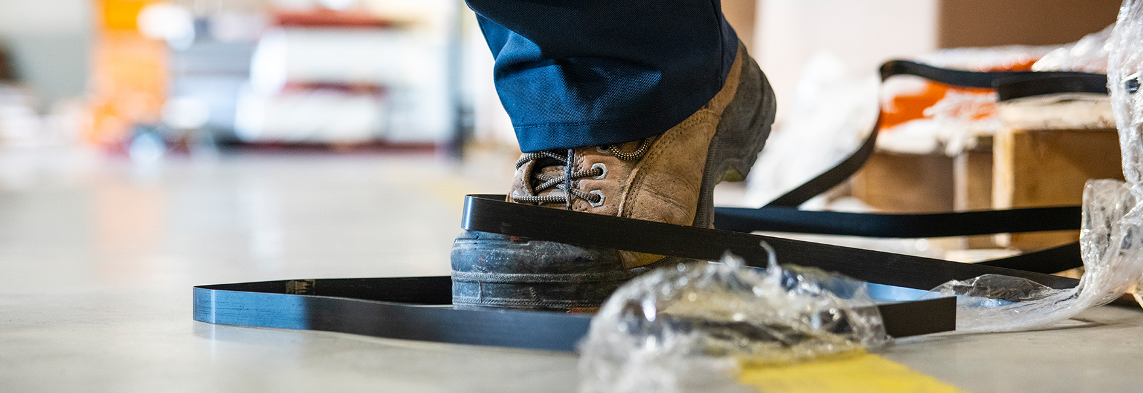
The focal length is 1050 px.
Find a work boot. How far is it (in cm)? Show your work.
Pixel: (616, 192)
Endpoints: (454, 304), (772, 98)
Size in the image = √((772 - 454)² + (304 - 98)²) = 379 px
Real size ≈ 28.4 cm
Depth = focal length · real size / size in the image = 1050 · 28.4 / 379 = 78.7 cm
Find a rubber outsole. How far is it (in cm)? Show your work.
Pixel: (591, 265)
Endpoints: (461, 306), (774, 110)
Size in the image = √((774 - 461)² + (306 - 110)²) = 369 px
Real size ≈ 26.7 cm
Depth = focal length · real size / size in the image = 1050 · 26.7 / 369 = 76.0 cm
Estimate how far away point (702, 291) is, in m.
0.64
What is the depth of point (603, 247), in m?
0.76
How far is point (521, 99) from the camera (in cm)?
82.3
